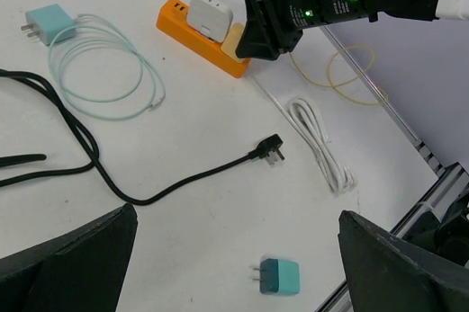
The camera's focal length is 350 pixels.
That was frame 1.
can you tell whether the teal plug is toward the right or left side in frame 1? Left
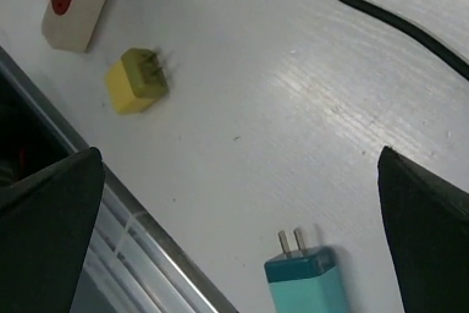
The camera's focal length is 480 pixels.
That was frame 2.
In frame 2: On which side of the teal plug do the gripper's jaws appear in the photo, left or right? Left
